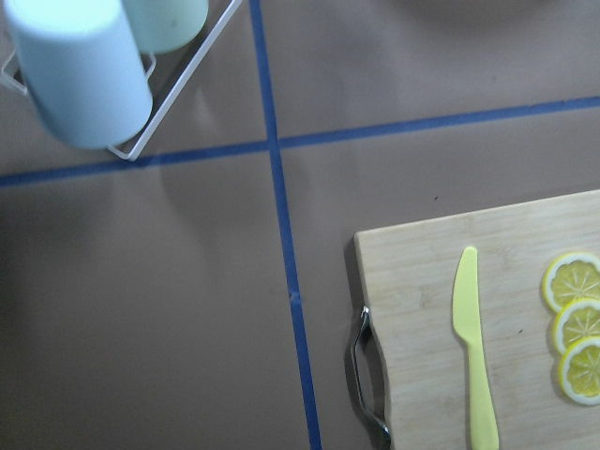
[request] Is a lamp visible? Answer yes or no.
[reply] No.
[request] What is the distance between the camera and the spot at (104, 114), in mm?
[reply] 267 mm, roughly.
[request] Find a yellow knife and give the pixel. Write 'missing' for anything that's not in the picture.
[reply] (477, 357)
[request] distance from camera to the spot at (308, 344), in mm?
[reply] Looks like 372 mm.
